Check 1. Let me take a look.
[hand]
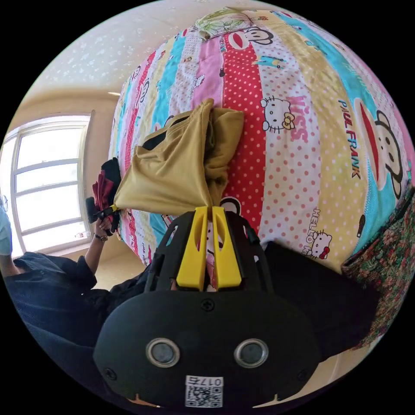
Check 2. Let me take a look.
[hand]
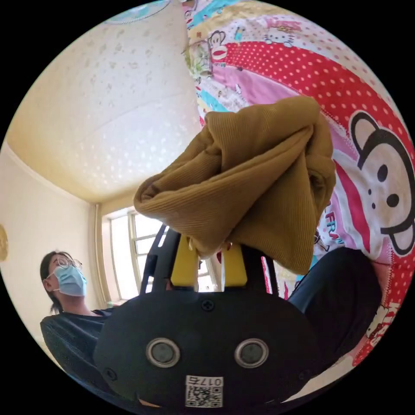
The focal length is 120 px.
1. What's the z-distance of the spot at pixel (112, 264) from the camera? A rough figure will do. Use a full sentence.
From where the picture was taken, the spot at pixel (112, 264) is about 191 centimetres away.
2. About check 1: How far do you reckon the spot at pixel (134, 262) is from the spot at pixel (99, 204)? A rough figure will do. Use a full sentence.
The spot at pixel (99, 204) lies at a distance from the spot at pixel (134, 262) of about 139 centimetres.
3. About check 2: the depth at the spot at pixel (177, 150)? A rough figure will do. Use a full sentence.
The spot at pixel (177, 150) is at a depth of 156 centimetres.
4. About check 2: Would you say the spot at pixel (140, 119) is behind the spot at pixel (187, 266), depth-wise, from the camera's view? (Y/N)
Y.
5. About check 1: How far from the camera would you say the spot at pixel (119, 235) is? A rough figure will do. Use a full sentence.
The distance from the camera to the spot at pixel (119, 235) is 96 centimetres.
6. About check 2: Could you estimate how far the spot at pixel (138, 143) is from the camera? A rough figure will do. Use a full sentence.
Measured from the camera, the spot at pixel (138, 143) is 122 centimetres away.
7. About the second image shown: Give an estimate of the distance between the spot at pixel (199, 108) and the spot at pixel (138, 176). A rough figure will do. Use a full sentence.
The estimated distance from the spot at pixel (138, 176) to the spot at pixel (199, 108) is 144 centimetres.
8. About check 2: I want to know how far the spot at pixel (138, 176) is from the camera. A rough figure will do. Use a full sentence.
The range from the camera to the spot at pixel (138, 176) is 180 centimetres.
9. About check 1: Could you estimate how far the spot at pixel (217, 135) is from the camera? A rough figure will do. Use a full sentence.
The estimated depth of the spot at pixel (217, 135) from the camera is 22 centimetres.
